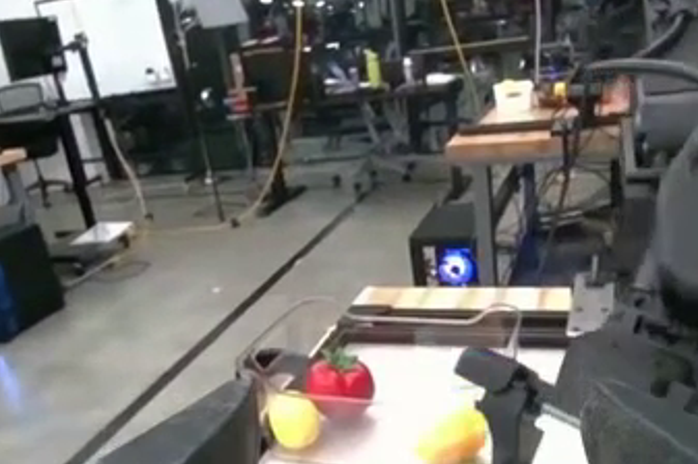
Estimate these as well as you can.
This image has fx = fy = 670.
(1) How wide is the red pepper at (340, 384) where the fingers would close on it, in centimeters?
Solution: 7 centimeters
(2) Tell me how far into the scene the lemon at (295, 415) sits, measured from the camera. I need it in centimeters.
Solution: 66 centimeters
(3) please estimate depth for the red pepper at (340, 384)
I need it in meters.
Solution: 0.69 meters
